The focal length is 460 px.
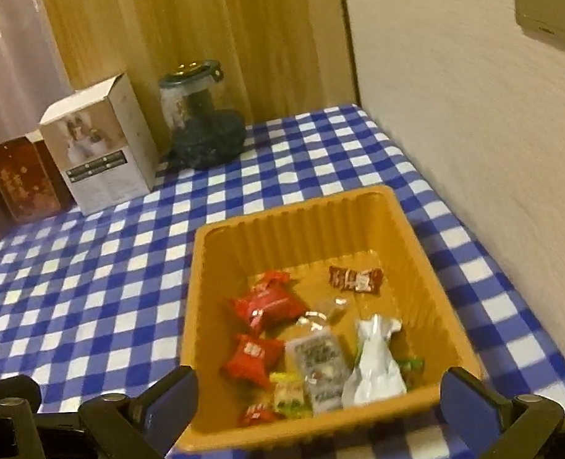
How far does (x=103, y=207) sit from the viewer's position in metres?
0.741

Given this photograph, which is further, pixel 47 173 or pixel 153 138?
pixel 153 138

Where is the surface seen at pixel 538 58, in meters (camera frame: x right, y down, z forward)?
(0.182, -0.128, 0.282)

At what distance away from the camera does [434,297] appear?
342 mm

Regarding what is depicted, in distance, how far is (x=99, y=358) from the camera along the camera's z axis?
0.464 m

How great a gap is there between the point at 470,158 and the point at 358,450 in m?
0.313

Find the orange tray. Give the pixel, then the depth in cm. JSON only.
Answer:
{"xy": [386, 231], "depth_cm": 46.1}

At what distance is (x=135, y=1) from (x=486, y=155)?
615 millimetres

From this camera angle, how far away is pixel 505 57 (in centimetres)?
32.7

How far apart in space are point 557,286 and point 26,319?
0.619 m

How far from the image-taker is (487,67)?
364mm

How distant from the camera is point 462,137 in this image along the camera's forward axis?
1.503 feet

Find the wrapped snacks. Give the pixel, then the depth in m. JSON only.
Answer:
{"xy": [321, 349], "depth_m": 0.379}

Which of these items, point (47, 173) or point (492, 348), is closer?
point (492, 348)

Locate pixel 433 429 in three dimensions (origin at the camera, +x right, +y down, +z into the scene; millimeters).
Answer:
(113, 151, 314)

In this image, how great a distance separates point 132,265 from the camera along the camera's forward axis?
1.932 feet

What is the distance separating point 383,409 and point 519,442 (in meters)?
0.221

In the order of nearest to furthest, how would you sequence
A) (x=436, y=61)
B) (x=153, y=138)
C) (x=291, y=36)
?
(x=436, y=61)
(x=291, y=36)
(x=153, y=138)

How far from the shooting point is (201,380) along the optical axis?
341 mm
